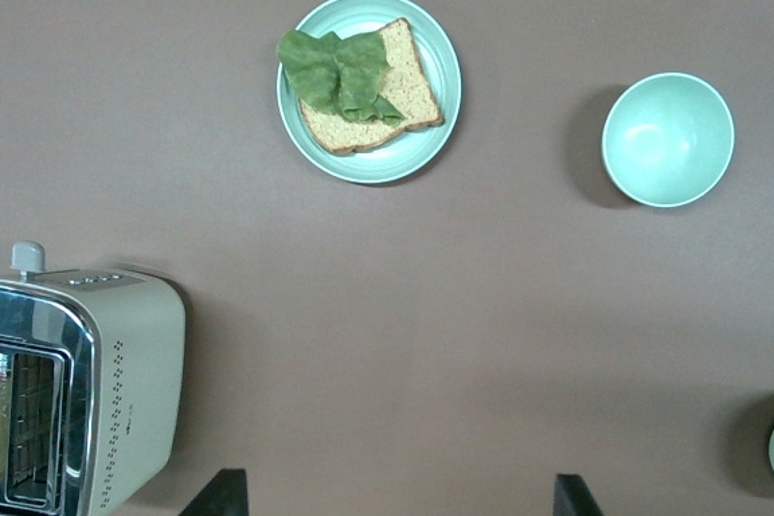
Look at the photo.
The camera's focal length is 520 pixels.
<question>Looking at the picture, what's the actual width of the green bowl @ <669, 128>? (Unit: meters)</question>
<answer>Approximately 0.132 m.</answer>
